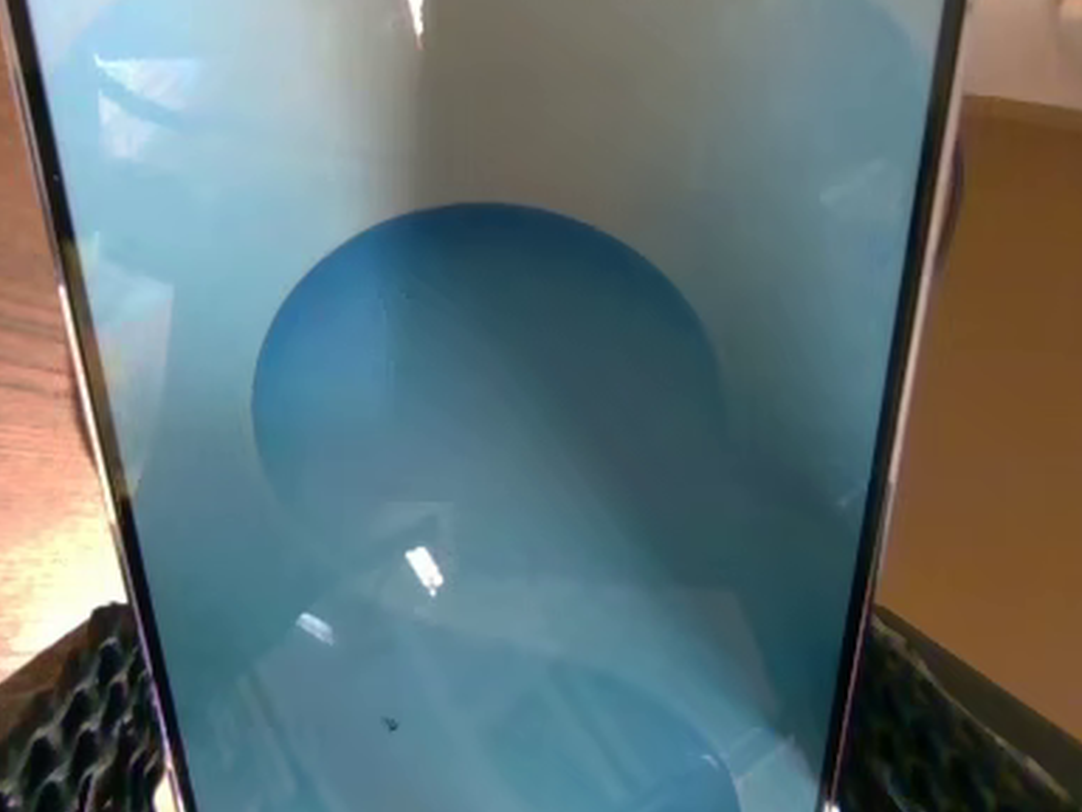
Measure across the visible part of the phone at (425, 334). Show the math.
Physical size ~ 6.9 cm
Endpoints: (71, 334), (914, 334)
Size in pixels = 914 - 71 = 843 px
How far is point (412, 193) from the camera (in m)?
0.071
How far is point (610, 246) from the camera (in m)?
0.072
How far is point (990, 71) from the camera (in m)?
0.807
